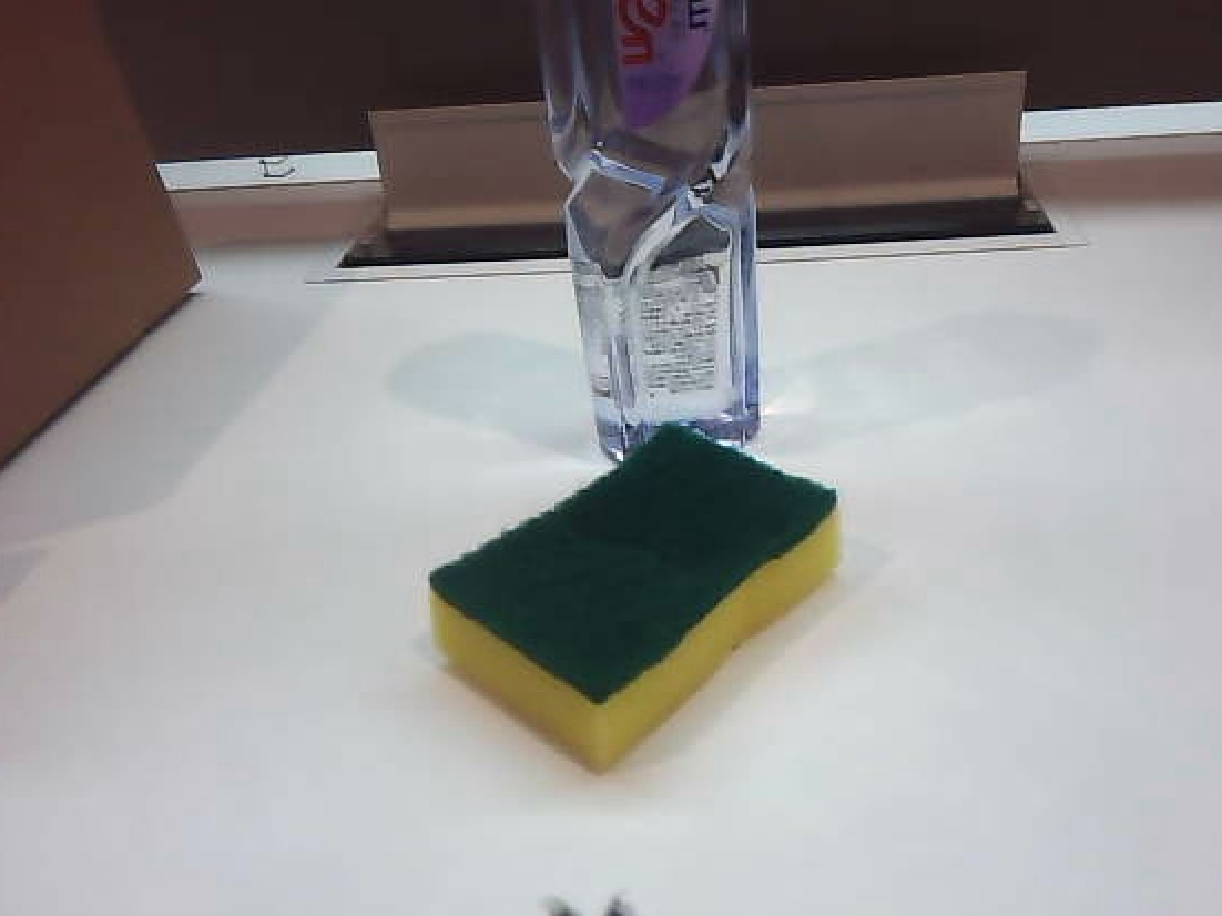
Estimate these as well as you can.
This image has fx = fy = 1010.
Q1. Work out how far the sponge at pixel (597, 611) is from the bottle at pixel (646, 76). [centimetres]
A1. Estimated: 14.8 cm.

